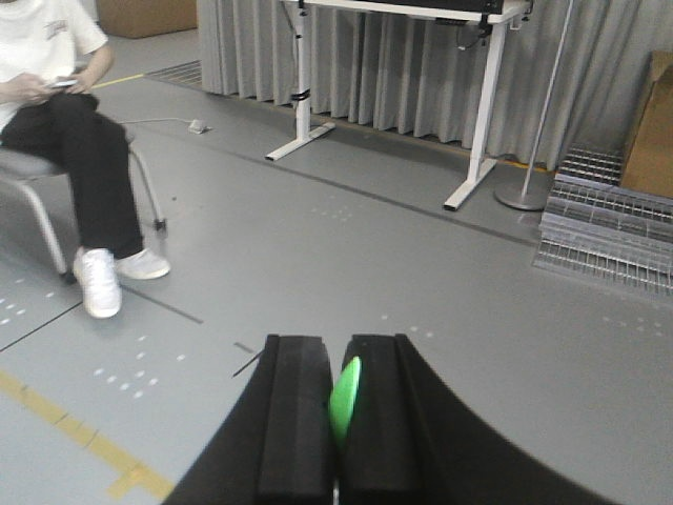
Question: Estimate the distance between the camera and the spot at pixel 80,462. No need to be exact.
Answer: 1.2 m.

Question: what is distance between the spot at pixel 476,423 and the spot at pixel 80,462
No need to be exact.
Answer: 1.4 m.

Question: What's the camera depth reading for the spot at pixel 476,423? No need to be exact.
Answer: 0.1 m.

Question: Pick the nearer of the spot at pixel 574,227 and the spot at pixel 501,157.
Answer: The spot at pixel 574,227.

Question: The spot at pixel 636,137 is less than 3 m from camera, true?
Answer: Yes.

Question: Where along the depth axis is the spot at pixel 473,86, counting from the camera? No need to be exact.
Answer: 2.8 m.

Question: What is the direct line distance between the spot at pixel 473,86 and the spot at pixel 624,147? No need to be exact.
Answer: 0.8 m.

